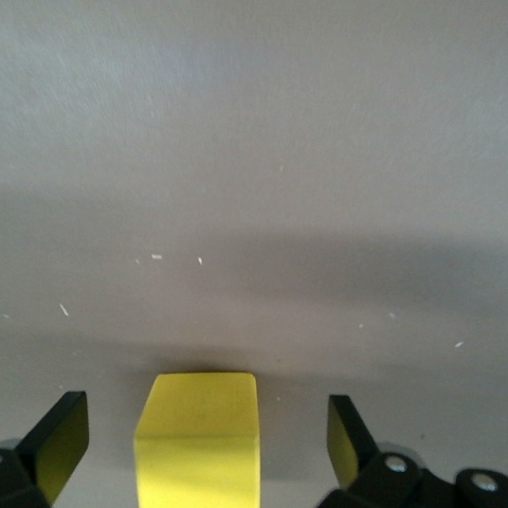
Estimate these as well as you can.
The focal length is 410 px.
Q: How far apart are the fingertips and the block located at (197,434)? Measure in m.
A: About 0.013 m.
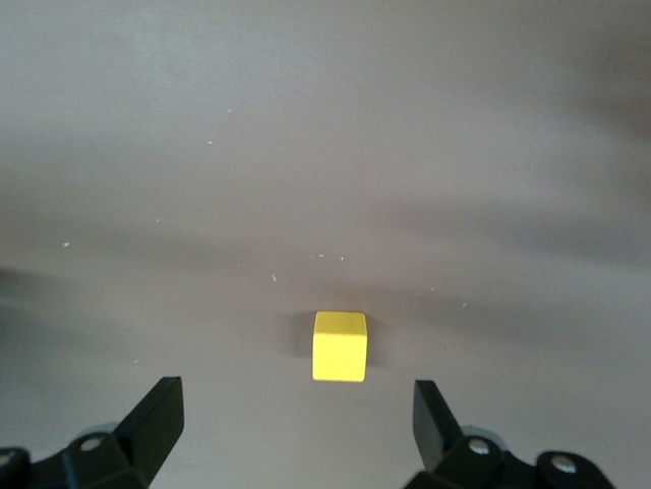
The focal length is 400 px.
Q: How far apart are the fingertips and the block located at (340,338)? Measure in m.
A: About 0.205 m.
